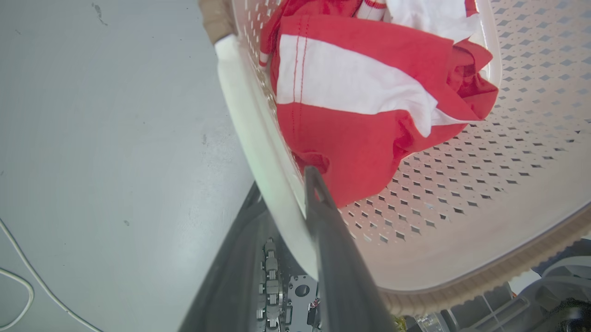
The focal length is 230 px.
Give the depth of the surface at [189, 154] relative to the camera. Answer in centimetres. The camera sees the surface at [189, 154] at a depth of 44.5 cm.
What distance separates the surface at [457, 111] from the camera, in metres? The camera is separated from the surface at [457, 111] by 0.187 m.
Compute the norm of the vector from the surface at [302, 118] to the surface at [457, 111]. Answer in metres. Going straight from the surface at [302, 118] to the surface at [457, 111] covers 0.136 m.
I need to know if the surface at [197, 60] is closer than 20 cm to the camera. No.
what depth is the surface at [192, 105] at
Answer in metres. The distance between the lens and the surface at [192, 105] is 0.434 m.
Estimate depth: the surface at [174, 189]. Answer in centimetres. The z-distance from the camera to the surface at [174, 189] is 45.4 cm.
